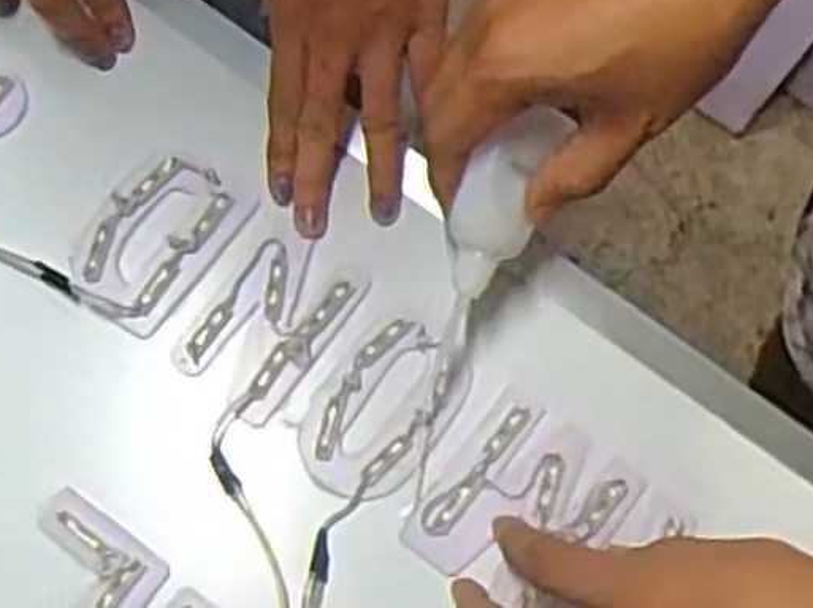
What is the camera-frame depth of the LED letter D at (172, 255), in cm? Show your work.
Opposite edges: (211, 167), (98, 314)
Actual span parallel to the image plane ≈ 8.2 cm
Span in the image = √((211 − 98)² + (314 − 167)²) = 185 px
Focal length ≈ 1160 px
Distance from the camera = focal length × actual span ÷ span in the image = 1160 × 8.2 ÷ 185 = 51.4 cm
